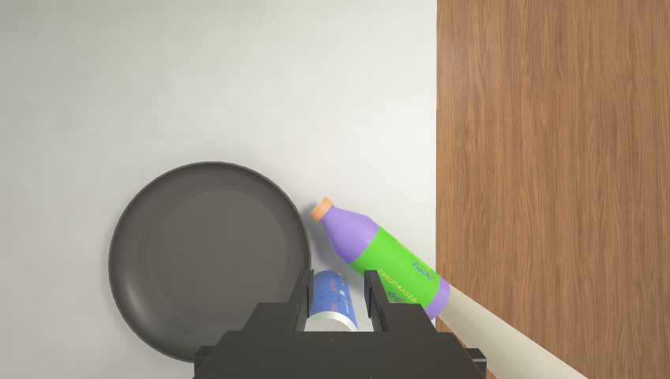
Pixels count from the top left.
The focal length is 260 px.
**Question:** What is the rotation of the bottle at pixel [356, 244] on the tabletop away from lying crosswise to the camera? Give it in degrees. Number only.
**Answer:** 40

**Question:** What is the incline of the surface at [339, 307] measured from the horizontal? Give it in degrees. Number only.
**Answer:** 90

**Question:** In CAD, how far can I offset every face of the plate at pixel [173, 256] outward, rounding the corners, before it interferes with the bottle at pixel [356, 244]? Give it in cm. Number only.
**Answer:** 1

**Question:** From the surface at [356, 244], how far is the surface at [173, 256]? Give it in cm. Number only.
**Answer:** 24

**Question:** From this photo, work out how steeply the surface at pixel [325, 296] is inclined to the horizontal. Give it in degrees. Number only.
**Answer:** 90

